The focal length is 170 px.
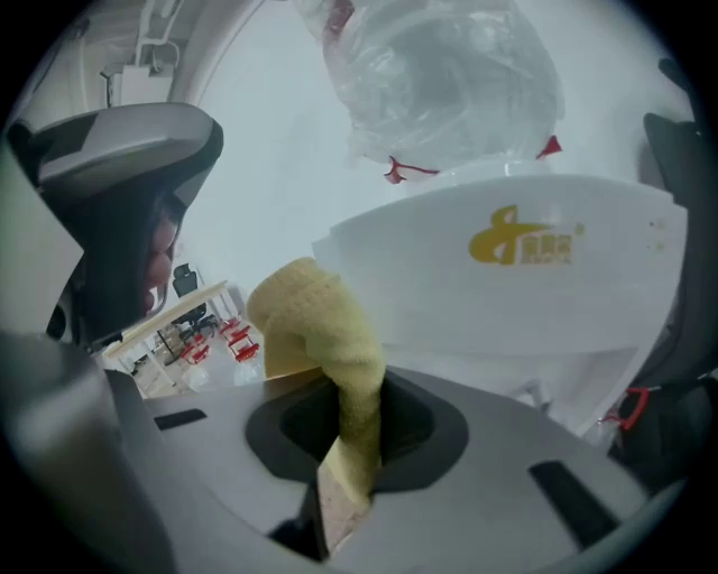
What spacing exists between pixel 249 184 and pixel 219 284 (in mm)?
754

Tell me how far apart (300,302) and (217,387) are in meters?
1.015

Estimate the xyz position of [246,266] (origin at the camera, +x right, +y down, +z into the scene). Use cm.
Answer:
(-63.3, -10.6, 83.2)

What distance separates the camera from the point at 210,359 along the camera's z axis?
0.659 m

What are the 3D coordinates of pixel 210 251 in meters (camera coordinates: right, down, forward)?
(-1.299, -0.291, 1.166)

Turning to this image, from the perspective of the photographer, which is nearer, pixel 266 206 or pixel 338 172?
pixel 338 172

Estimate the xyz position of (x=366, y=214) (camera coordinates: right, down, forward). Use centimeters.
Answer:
(1.3, -15.4, 35.3)

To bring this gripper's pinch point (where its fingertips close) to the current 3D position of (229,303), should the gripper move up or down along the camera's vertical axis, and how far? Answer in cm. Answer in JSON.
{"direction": "down", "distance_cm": 7.4}

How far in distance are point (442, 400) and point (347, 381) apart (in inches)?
1.80

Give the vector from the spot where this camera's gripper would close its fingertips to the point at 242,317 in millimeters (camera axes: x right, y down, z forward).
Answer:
(-785, 167, 890)

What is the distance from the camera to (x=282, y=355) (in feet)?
0.285

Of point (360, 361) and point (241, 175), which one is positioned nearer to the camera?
point (360, 361)

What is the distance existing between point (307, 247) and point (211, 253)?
4.255 feet

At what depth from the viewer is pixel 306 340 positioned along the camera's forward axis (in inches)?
3.18

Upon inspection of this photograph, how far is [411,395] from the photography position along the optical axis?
0.066m

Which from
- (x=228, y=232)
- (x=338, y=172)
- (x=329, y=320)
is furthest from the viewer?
(x=228, y=232)

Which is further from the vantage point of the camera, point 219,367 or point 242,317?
point 242,317

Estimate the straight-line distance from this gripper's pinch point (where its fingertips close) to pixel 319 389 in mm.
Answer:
37

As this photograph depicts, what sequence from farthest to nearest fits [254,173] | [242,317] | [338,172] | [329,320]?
[242,317] > [254,173] > [338,172] > [329,320]

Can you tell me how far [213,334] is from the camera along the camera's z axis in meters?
0.847

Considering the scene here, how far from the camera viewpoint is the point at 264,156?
0.464m

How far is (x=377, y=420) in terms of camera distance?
0.083 metres

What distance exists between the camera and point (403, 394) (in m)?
0.071

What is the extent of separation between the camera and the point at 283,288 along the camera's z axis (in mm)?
84

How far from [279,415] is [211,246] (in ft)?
5.339

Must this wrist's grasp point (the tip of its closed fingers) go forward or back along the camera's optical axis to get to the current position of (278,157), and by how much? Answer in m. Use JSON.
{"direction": "forward", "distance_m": 0.331}

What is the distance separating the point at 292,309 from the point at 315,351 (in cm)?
2.4
